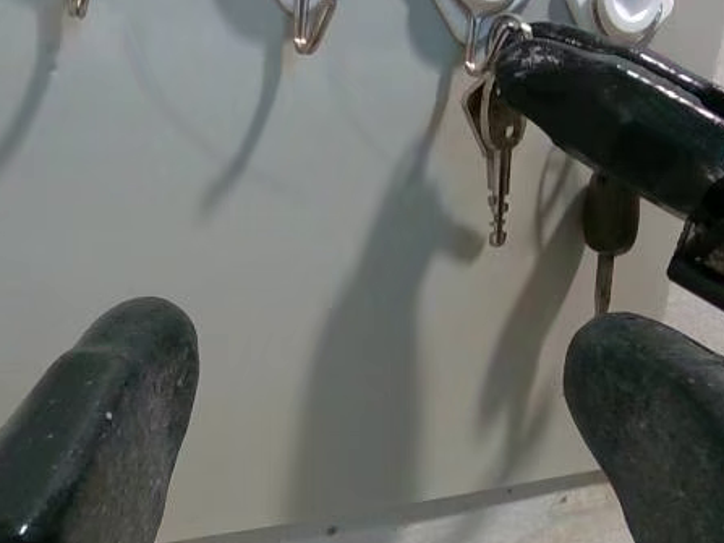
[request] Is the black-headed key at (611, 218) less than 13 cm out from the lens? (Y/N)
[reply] N
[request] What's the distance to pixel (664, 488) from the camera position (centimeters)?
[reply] 7.9 cm
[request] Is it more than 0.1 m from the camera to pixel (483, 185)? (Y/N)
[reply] Y
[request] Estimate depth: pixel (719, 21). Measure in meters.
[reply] 0.277 m
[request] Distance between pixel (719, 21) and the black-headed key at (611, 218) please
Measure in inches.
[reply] 4.2 in
